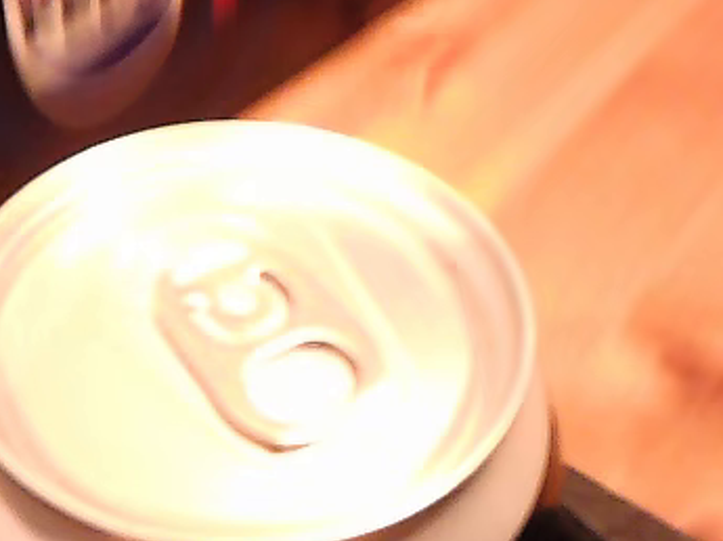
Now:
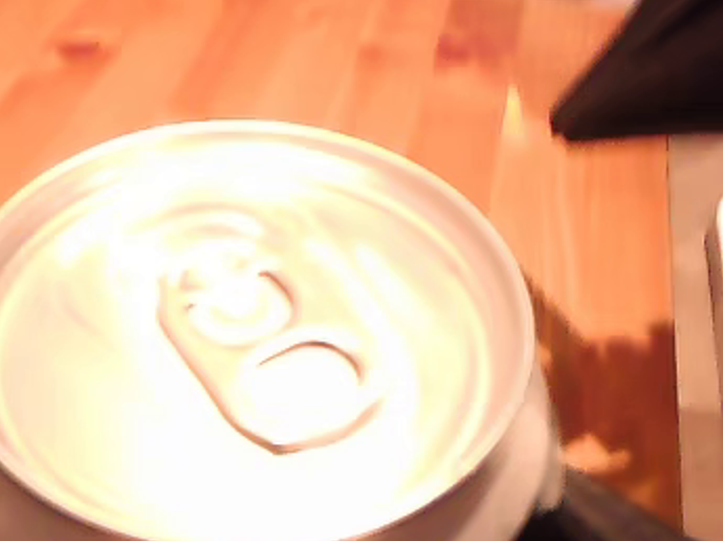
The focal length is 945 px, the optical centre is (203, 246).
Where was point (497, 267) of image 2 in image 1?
moved
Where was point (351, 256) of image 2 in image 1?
moved
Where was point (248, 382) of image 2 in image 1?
moved
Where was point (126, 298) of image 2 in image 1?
moved
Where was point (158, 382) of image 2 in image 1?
moved
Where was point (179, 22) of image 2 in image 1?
out of view
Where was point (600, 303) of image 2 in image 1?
out of view
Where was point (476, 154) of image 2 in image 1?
out of view
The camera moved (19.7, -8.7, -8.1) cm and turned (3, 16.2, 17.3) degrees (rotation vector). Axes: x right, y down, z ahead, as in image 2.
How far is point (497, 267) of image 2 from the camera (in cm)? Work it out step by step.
Match in image 1: it moved, so can't triangulate
Depth by eye: about 9.2 cm
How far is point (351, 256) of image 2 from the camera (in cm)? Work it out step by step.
Match in image 1: it moved, so can't triangulate
Depth by eye: about 9.4 cm
